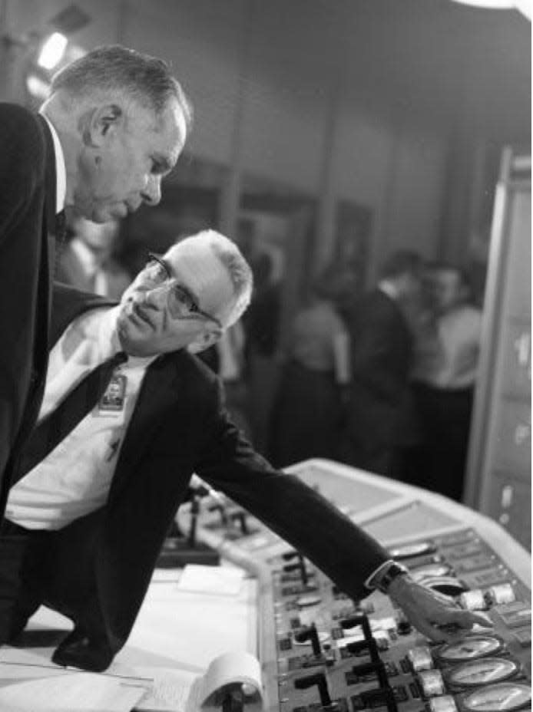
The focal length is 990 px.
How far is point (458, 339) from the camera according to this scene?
3.64 metres

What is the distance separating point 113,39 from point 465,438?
274 cm

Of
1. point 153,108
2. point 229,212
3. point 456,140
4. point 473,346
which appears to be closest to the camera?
point 153,108

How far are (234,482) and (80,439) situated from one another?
279mm

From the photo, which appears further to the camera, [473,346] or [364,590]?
[473,346]

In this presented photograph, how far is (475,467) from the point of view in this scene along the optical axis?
3.76 meters

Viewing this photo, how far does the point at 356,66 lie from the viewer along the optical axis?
1.83 m

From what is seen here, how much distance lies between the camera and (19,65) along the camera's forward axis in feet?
5.14

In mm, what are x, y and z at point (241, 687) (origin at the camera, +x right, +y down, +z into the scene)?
(-35, 465, 1388)

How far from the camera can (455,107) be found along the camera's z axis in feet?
7.68

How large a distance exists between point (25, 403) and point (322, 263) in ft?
8.03

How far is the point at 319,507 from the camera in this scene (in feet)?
5.41

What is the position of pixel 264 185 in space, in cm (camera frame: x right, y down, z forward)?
(0, -35, 203)

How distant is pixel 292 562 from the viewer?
6.59 feet

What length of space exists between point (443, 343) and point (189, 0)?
2062mm

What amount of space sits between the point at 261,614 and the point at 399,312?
86 centimetres

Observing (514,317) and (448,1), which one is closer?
(448,1)

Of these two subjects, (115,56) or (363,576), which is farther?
(363,576)

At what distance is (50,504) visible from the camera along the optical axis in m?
1.59

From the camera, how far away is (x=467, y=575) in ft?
5.88

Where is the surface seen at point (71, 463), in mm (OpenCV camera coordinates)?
(-307, 170, 1558)

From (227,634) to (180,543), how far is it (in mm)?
412

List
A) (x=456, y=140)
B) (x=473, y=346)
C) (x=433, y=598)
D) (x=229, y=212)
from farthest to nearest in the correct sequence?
(x=473, y=346), (x=456, y=140), (x=229, y=212), (x=433, y=598)
